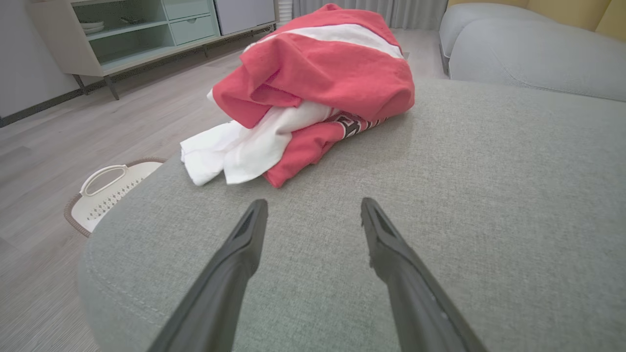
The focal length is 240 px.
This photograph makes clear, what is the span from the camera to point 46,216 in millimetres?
680

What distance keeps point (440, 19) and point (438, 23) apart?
47 mm

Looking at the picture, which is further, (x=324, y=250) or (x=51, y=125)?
(x=51, y=125)

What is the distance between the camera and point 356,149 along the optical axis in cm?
22.8

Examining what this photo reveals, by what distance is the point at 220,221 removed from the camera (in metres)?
0.182

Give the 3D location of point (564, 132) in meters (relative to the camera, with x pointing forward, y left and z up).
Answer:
(0.231, -0.253, 0.056)

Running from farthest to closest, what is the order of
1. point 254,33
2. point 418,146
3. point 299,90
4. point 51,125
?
1. point 254,33
2. point 51,125
3. point 418,146
4. point 299,90

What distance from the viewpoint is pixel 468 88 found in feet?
1.107

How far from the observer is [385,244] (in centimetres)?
8.1

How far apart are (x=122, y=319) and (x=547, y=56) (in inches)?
35.76

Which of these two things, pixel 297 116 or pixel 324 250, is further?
pixel 297 116

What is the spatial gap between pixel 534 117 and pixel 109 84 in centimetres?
181.9

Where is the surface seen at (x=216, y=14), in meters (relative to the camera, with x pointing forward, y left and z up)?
(1.813, 0.760, 1.347)

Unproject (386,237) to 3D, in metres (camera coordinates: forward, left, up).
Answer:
(0.084, -0.025, -0.017)

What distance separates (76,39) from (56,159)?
671 millimetres

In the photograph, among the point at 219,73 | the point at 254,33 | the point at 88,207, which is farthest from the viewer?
the point at 254,33

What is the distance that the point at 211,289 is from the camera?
0.065m

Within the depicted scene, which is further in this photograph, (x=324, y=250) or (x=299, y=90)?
(x=299, y=90)

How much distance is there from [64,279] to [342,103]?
2.418 ft

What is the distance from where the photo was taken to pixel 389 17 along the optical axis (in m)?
2.988

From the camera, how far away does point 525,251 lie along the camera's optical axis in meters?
0.146

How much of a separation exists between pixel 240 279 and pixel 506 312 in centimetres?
14.2

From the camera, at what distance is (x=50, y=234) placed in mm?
627
